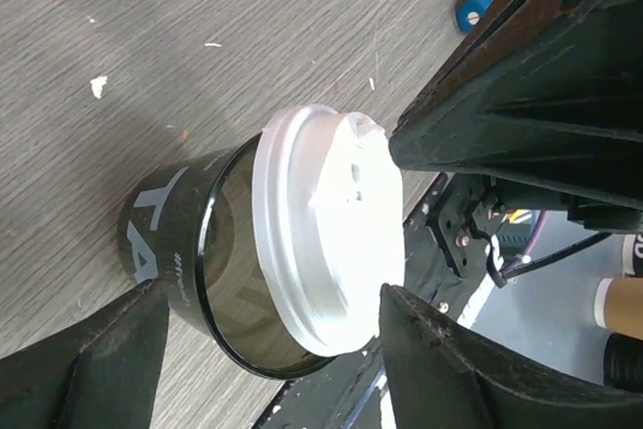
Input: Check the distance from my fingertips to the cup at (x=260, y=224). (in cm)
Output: 2.0
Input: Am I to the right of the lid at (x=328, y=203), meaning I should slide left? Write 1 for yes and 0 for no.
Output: 0
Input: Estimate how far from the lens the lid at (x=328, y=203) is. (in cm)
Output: 15.3
